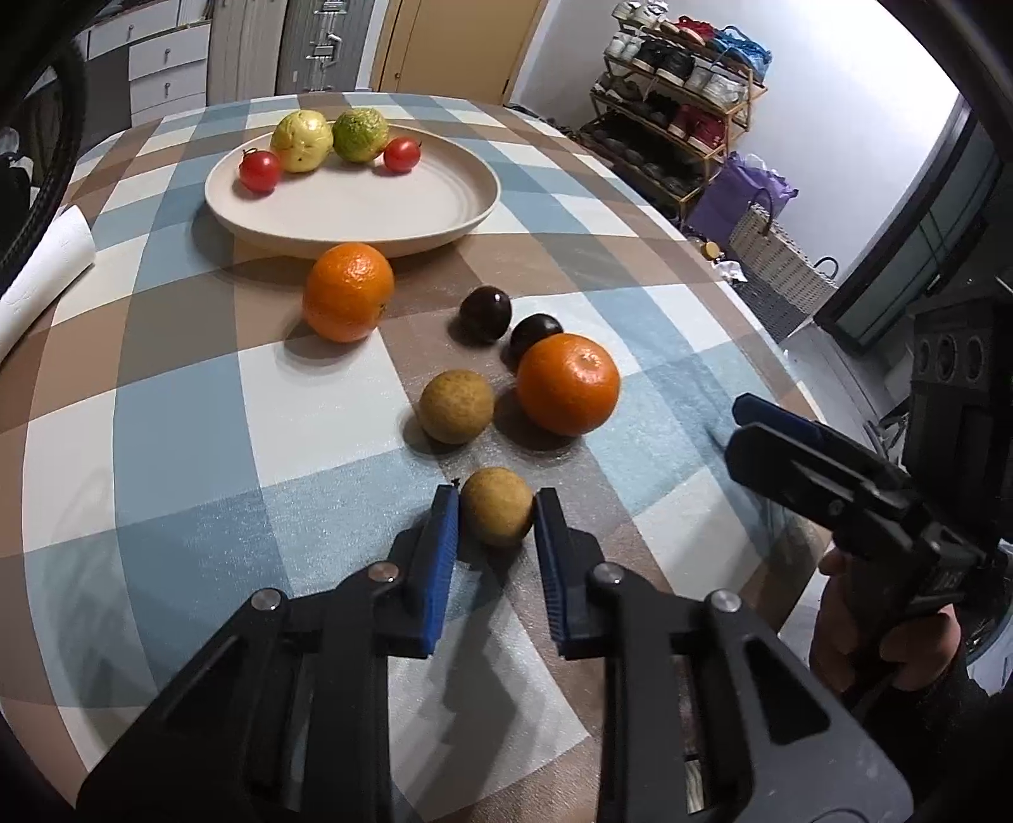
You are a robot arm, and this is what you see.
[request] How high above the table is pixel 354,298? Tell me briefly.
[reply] Relative to the table, the height of pixel 354,298 is 3.1 cm.
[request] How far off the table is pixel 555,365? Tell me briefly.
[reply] Pixel 555,365 is 3.3 cm above the table.
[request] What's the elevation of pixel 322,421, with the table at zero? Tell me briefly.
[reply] Measured up from the table, pixel 322,421 is at 0.0 cm.
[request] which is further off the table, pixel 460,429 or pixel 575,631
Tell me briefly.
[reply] The one that's higher is pixel 575,631.
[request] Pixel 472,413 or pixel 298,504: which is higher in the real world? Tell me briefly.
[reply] Of pixel 472,413 and pixel 298,504, pixel 472,413 is higher.
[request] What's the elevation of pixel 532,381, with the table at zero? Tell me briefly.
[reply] Relative to the table, the height of pixel 532,381 is 2.4 cm.
